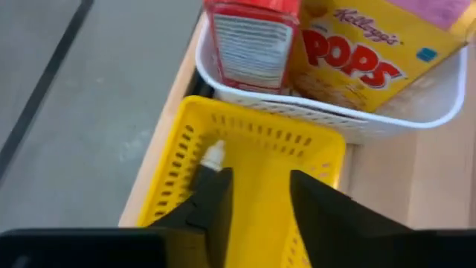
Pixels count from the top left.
Is the yellow bin at (275, 144) on the left or right of the gripper as seen in the photo?
[1] right [2] left
[1] right
how much further does the gripper need to advance to be level with the yellow bin at (275, 144)
Round it.
3 in
